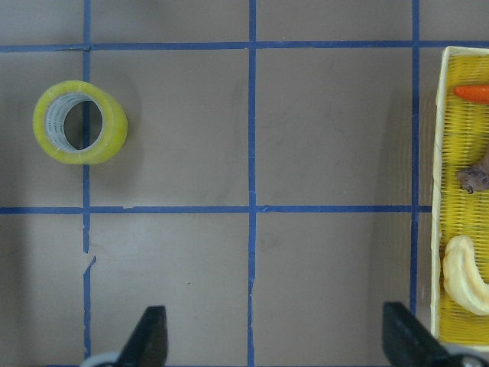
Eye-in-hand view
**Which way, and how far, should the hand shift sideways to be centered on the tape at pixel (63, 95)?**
25.7 centimetres left

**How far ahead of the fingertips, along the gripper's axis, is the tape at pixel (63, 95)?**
32.8 centimetres

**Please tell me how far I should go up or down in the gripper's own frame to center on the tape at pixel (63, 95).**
14.6 centimetres up

